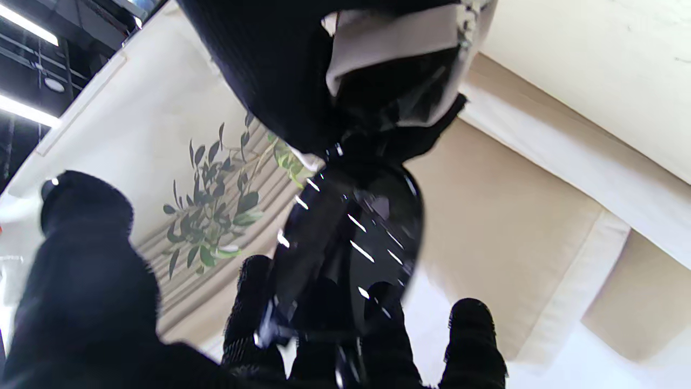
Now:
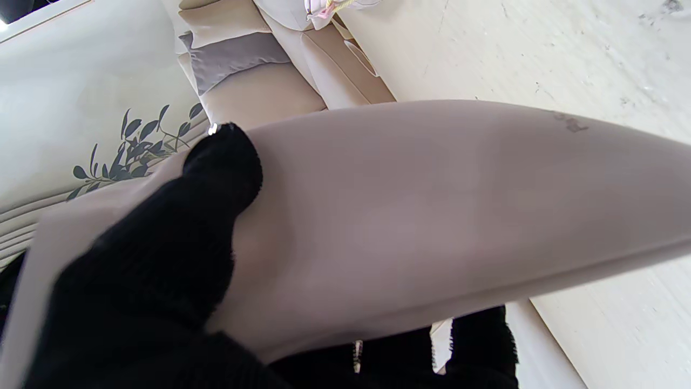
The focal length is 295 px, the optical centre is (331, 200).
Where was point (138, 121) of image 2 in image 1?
[203, 147]
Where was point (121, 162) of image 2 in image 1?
[199, 189]
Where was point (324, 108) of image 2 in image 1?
hidden
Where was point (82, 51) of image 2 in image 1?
[140, 105]
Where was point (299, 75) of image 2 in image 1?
hidden
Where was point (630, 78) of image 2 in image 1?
out of view
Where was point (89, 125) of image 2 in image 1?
[168, 166]
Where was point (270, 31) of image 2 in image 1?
hidden
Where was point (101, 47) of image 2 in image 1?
[154, 96]
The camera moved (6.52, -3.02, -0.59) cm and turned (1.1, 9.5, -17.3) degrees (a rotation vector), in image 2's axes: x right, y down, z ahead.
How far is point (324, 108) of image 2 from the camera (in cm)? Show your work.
Match in image 1: hidden, so can't triangulate
Depth ≈ 53.2 cm
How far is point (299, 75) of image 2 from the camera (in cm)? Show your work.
Match in image 1: hidden, so can't triangulate
Depth ≈ 58.0 cm
